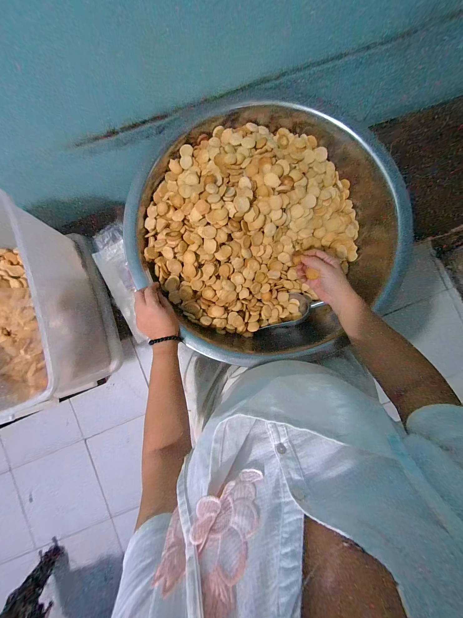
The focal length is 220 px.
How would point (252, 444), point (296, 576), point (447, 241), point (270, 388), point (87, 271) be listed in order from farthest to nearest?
point (87, 271) > point (447, 241) > point (270, 388) > point (252, 444) > point (296, 576)

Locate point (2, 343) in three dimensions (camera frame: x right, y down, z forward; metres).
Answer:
(-0.657, 0.100, 0.641)

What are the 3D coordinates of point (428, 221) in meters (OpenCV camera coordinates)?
(0.384, -0.170, 0.436)

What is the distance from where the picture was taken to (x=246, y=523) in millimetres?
198

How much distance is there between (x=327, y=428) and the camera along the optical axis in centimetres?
22.1

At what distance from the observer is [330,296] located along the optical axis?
451mm

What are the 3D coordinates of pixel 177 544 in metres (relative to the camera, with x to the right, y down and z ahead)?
(-0.047, 0.207, 0.197)

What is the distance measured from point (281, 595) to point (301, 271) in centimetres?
45.1

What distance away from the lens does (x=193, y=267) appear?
561 mm

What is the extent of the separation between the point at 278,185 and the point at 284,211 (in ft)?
0.196

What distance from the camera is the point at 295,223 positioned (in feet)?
1.840

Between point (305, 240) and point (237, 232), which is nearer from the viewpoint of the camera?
point (237, 232)

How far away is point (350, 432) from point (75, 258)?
0.756 metres

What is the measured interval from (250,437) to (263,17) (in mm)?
844

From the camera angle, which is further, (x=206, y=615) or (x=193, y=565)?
(x=193, y=565)

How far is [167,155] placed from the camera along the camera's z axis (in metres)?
0.557

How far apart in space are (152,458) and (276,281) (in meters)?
0.488

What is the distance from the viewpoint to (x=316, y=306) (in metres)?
0.598

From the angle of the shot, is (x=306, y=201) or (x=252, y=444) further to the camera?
(x=306, y=201)

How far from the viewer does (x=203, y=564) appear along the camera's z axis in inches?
7.05

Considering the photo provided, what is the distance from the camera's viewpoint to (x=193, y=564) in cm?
18.0

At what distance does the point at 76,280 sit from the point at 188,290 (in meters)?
0.328

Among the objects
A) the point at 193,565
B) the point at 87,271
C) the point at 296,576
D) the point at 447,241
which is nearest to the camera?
the point at 296,576
